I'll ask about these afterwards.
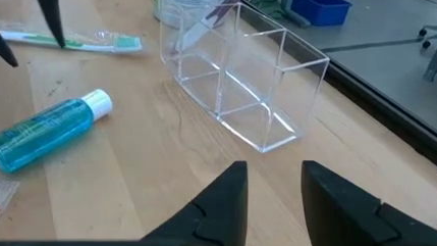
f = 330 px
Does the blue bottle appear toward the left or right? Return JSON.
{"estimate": "left"}
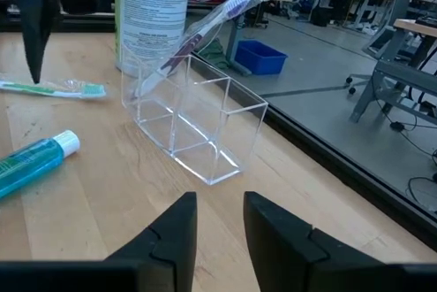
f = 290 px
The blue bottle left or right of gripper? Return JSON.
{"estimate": "left"}
